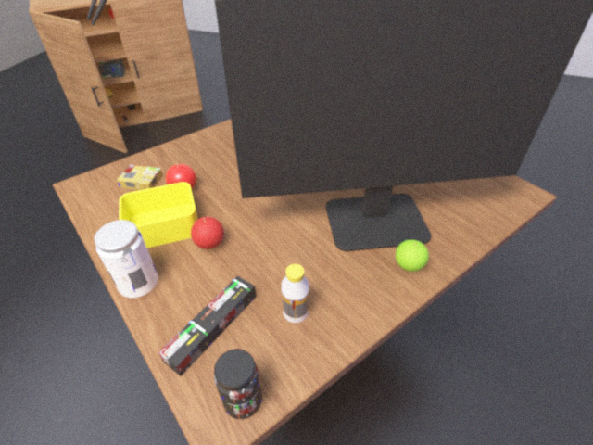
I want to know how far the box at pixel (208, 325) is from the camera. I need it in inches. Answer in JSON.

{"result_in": 27.2}

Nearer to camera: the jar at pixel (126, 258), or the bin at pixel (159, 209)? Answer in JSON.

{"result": "jar"}

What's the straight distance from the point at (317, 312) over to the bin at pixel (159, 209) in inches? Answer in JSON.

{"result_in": 18.7}

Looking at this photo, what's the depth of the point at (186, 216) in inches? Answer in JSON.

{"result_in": 33.5}

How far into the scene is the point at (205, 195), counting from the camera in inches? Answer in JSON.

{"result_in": 39.5}

